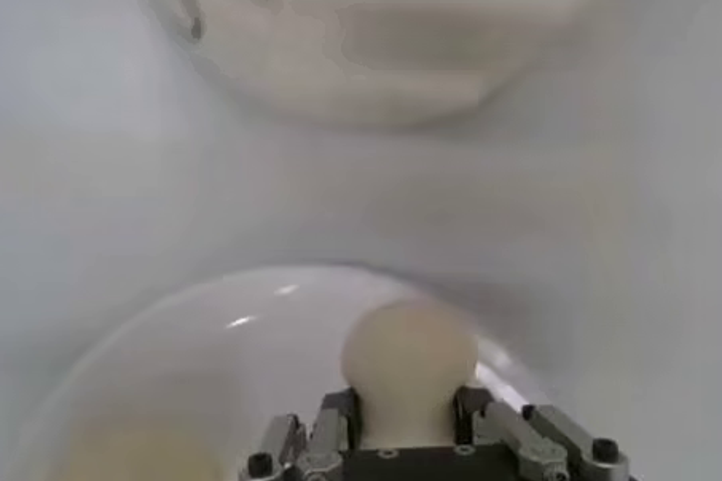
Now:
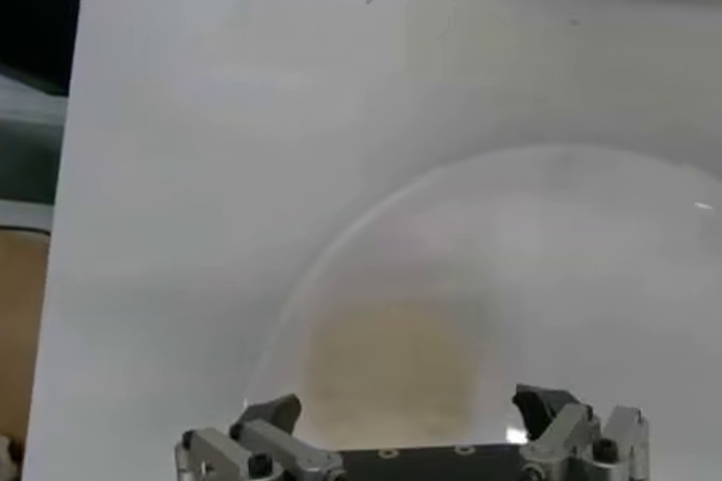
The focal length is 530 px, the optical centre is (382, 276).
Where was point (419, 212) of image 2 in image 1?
[160, 326]
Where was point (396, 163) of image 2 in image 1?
[142, 278]
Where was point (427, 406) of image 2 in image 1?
out of view
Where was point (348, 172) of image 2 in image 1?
[93, 289]
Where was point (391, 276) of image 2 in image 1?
[133, 389]
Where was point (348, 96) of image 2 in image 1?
[93, 216]
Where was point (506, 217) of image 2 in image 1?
[245, 325]
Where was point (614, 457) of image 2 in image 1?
on the gripper
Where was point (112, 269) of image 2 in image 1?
out of view
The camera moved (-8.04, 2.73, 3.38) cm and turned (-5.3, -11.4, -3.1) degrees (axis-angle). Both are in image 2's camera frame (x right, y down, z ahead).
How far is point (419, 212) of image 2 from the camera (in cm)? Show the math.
Same point in image 1: (160, 326)
Lens distortion: small
With the camera's turn undone = (160, 326) rotated by (5.3, 11.4, 3.1) degrees = (275, 267)
Shift in x = 275 - 419 = -144 px
Pixels from centre = 275 - 382 = -107 px
Depth = (focal length * move right - pixels from centre * move ahead) / shift = (530 * (-8.04) - (-107) * 3.38) / (-144) = (-4261.2 - (-361.66)) / (-144) = -3899.54 / (-144) = 27.1 cm
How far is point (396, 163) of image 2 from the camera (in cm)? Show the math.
Same point in image 1: (142, 278)
Lens distortion: small
With the camera's turn undone = (142, 278) rotated by (5.3, 11.4, 3.1) degrees = (261, 221)
Shift in x = 261 - 396 = -135 px
Pixels from centre = 261 - 382 = -121 px
Depth = (focal length * move right - pixels from centre * move ahead) / shift = (530 * (-8.04) - (-121) * 3.38) / (-135) = (-4261.2 - (-408.98)) / (-135) = -3852.22 / (-135) = 28.5 cm
